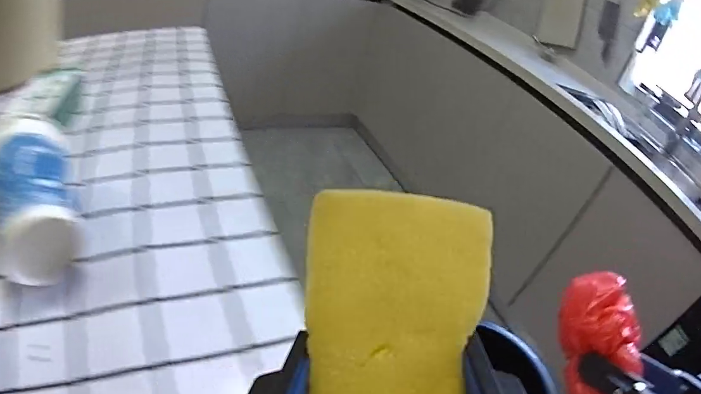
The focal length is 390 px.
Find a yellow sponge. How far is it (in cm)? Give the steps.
Position in the image: (396, 349)
Endpoints: (307, 342), (463, 352)
Span in pixels = √((463 − 307)² + (352 − 342)²) = 156 px
Real span ≈ 4.3 cm
Depth = focal length × real span ÷ span in pixels = 390 × 4.3 ÷ 156 = 10.8 cm
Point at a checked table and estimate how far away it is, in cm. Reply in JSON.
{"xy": [142, 254], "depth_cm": 17.9}
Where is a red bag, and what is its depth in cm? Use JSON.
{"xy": [598, 337], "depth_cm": 18.7}
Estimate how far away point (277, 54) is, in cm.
159.0
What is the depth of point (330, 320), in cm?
10.3
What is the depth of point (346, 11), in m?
1.57
